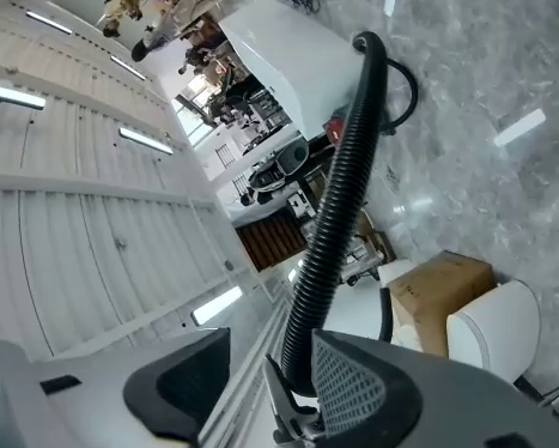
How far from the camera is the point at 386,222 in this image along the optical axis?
2.548 metres

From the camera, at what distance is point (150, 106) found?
3864mm

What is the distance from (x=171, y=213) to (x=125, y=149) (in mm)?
1455

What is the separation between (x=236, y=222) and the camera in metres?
4.393

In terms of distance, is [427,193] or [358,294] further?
[358,294]

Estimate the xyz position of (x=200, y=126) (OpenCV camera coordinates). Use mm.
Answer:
(-2937, -3772, 6169)

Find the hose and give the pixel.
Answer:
(342, 173)

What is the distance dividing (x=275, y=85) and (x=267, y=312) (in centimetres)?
399.5

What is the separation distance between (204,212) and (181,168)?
48.14 inches

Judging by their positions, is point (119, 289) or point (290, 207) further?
point (290, 207)

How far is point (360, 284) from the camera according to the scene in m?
3.800

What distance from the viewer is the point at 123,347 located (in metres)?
1.110

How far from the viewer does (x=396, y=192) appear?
5.789 ft

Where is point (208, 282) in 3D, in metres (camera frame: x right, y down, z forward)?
(-1.182, 0.965, 2.796)

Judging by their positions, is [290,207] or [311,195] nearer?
[311,195]

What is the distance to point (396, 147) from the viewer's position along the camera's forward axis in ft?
4.389

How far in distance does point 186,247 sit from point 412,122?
3.179 meters

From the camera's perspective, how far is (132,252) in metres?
1.804
